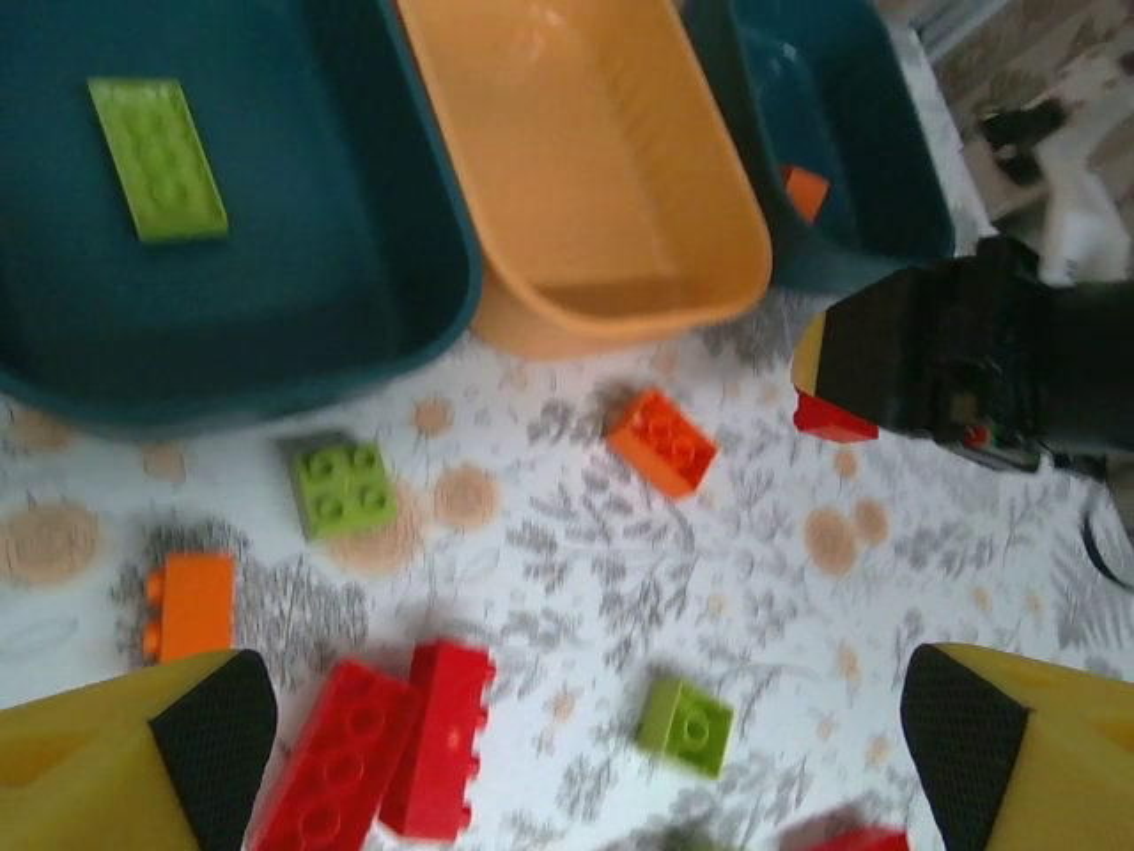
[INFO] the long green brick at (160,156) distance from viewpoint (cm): 27
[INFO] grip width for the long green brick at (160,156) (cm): 3
